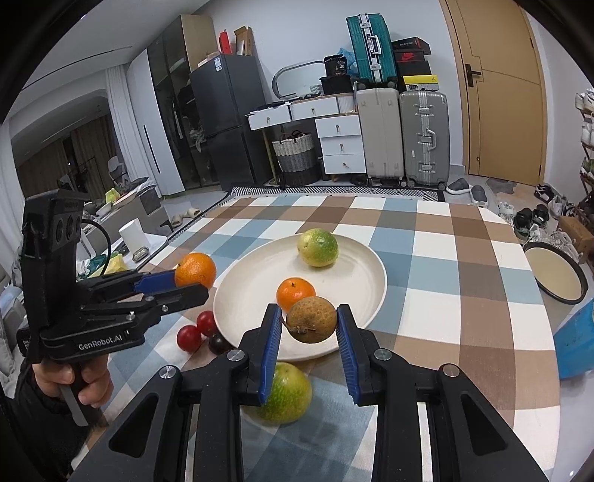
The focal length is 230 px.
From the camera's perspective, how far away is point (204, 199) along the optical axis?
2.57 m

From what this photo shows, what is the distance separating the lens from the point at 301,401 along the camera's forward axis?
135mm

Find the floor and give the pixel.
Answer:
[515,192]

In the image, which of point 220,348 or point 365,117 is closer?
point 220,348

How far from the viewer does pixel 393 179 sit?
1.71 metres

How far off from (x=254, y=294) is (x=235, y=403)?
240 millimetres

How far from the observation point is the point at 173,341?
0.25m

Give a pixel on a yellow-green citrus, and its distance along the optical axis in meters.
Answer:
[317, 247], 0.287 meters

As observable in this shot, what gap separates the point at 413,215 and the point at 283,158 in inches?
71.59

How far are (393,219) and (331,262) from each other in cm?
16.5

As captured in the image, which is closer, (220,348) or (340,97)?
(220,348)

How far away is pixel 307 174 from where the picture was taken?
2.07 metres

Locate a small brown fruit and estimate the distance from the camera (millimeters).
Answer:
(312,320), 111 millimeters

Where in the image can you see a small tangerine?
[295,293]

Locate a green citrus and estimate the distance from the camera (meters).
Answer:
(288, 393), 0.133 meters

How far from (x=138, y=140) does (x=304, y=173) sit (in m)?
3.01

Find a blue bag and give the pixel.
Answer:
[578, 345]

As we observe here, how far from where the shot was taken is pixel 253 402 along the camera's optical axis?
64mm

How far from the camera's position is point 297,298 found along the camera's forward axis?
0.777ft

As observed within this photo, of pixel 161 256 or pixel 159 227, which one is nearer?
pixel 161 256

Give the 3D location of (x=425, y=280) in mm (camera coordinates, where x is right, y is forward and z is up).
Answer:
(159, 248, -48)

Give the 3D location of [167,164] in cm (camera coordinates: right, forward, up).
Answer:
(-193.0, 287.8, 116.1)

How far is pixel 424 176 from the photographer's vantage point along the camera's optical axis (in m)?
1.54
